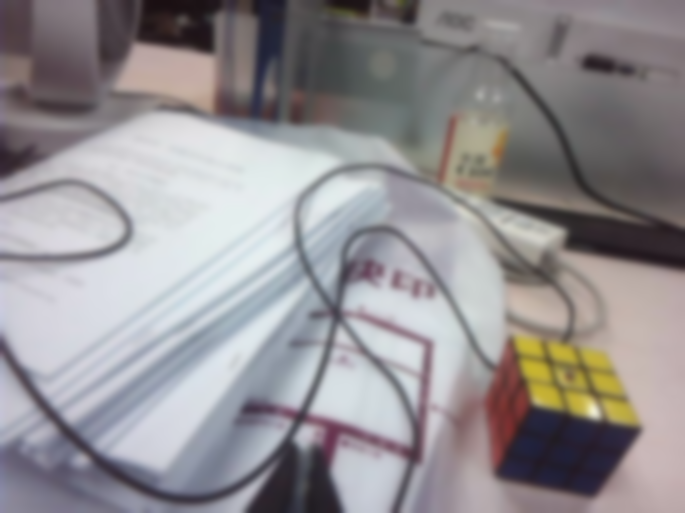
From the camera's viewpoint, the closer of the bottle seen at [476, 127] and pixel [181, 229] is pixel [181, 229].
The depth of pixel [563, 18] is 71 centimetres.
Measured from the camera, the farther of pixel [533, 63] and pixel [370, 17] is pixel [370, 17].
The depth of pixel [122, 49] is 57 centimetres.
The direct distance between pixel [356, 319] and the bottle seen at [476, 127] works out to 30 centimetres.
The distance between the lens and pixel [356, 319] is 32 centimetres.
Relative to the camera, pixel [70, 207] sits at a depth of 30 centimetres.
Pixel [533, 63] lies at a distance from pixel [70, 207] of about 51 centimetres.
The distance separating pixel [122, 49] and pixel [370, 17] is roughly 46 centimetres.
